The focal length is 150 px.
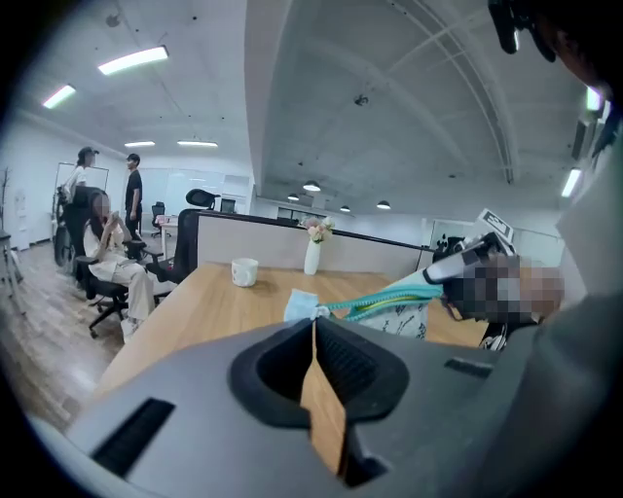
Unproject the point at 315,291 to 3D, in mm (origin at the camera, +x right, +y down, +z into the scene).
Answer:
(15, 182, 596)

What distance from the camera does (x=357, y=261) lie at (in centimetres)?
98.4

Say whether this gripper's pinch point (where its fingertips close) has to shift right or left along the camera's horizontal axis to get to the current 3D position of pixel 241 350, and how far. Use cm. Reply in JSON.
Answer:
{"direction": "left", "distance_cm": 4.3}

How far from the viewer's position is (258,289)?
1.693 feet

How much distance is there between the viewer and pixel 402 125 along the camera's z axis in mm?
2189

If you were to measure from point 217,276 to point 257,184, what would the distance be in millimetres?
4618

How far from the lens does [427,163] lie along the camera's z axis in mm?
3016

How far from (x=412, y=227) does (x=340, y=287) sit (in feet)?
21.380

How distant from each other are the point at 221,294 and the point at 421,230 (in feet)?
22.858

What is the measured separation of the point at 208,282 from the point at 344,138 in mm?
3923

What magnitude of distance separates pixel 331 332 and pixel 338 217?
7.498 meters

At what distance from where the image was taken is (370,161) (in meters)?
3.712

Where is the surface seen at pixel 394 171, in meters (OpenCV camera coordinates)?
(2.522, -2.334, 3.861)

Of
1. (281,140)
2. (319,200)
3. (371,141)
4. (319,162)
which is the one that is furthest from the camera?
(319,200)

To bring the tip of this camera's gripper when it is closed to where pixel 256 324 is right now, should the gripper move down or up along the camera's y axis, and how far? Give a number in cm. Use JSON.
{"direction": "down", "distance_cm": 14.0}

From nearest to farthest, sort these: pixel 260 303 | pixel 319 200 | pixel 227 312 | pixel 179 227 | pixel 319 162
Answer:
1. pixel 227 312
2. pixel 260 303
3. pixel 179 227
4. pixel 319 162
5. pixel 319 200

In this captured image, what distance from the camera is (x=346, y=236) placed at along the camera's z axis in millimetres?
911

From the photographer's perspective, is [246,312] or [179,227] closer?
[246,312]

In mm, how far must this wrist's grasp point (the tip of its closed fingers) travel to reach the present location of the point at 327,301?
447

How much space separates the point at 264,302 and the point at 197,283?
0.857 feet

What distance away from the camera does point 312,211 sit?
6983 mm

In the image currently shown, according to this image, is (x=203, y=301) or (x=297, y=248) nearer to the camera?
(x=203, y=301)

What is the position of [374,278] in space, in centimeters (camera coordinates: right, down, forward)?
(40.4, 20.3, 90.5)

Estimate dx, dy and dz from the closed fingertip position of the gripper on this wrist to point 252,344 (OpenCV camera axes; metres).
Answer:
(-0.039, -0.002, -0.044)

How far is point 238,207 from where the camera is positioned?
15.190ft

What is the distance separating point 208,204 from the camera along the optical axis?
1.101 metres

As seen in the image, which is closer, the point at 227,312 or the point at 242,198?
the point at 227,312
